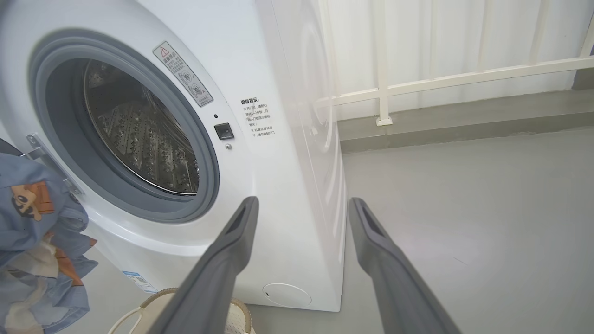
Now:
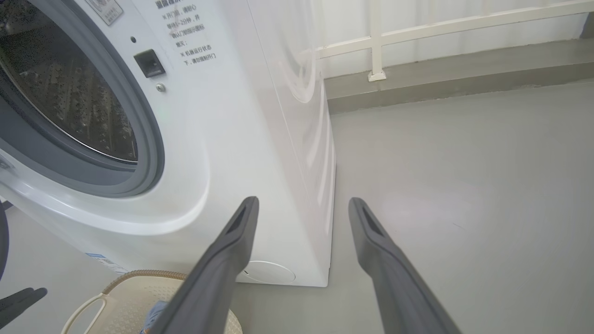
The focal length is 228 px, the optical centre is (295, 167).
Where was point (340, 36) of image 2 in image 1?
[352, 87]
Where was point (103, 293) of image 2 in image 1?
[140, 307]
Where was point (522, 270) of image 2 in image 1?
[516, 302]
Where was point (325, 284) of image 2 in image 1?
[337, 309]
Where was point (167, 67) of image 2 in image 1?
[237, 134]
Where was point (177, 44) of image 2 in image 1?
[250, 124]
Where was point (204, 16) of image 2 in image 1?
[271, 110]
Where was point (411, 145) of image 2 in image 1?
[416, 185]
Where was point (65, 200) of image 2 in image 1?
[122, 223]
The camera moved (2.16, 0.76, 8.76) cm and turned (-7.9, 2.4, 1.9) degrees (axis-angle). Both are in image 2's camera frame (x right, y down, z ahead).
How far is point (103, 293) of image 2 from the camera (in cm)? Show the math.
Same point in image 1: (140, 307)
Lens distortion: too large to triangulate
Depth by eye ≈ 41.4 cm
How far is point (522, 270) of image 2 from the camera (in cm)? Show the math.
Same point in image 1: (516, 302)
Lens distortion: too large to triangulate
Depth by eye ≈ 37.7 cm
